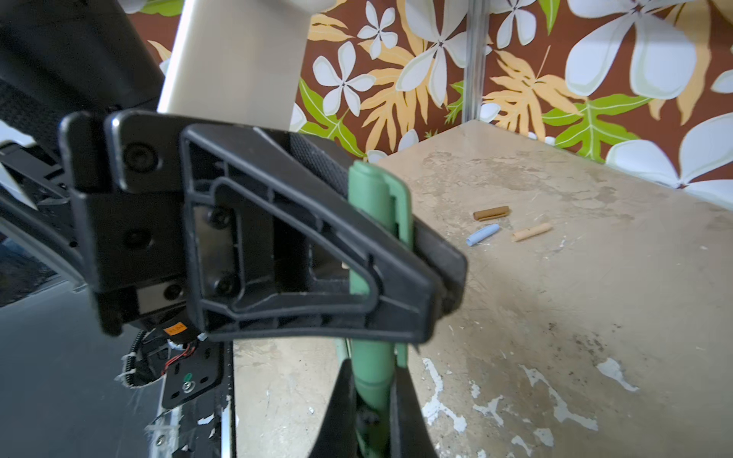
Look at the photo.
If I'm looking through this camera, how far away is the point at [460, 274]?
0.065 m

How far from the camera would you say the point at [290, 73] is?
0.108 m

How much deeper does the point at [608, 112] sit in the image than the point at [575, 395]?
0.232 m

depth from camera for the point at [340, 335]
0.068 m

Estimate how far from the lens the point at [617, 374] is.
0.255 m

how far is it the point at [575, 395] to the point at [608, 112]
0.493 m

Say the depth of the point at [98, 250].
0.072 m

